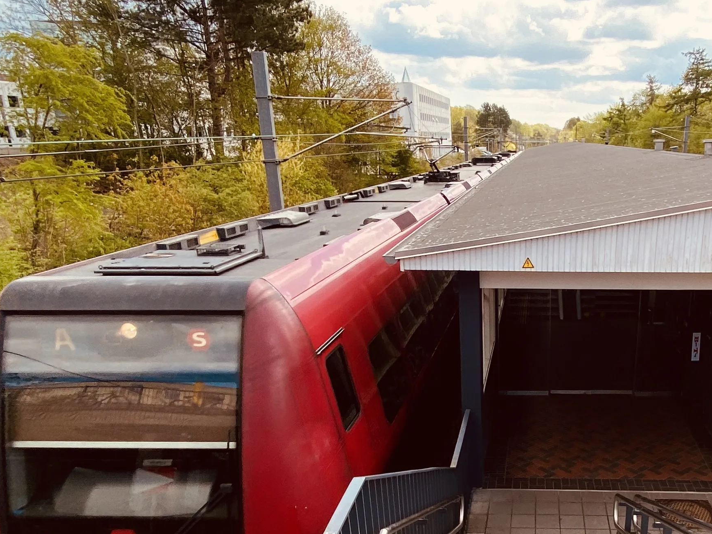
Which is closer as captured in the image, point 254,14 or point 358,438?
point 358,438

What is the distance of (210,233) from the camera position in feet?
20.6

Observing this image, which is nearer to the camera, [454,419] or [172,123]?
[454,419]

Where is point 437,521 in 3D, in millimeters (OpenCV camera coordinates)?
(713, 2221, 5814)

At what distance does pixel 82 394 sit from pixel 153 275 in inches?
33.1

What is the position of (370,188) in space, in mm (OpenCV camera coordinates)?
(378, -1241, 12242)

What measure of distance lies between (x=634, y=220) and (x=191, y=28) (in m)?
27.7

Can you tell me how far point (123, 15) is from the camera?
3021 centimetres

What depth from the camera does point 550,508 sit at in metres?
7.51

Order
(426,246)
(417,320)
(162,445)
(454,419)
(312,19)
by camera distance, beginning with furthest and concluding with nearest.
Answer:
(312,19), (454,419), (417,320), (426,246), (162,445)

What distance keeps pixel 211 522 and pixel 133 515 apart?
474 millimetres

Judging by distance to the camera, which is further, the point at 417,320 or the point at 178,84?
the point at 178,84

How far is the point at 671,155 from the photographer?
57.6 feet

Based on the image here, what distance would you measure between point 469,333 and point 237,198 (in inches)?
704

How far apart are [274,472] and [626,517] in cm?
347

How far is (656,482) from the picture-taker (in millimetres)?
7857

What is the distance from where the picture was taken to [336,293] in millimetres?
5617

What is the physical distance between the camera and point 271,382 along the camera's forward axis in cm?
444

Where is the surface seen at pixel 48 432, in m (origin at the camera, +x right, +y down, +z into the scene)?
(-1.80, 1.06, 4.73)

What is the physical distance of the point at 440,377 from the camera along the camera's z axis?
10.2m

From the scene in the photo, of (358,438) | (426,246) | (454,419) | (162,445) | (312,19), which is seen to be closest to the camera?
(162,445)

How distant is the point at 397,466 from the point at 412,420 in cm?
80

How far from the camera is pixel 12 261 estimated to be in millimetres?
16229
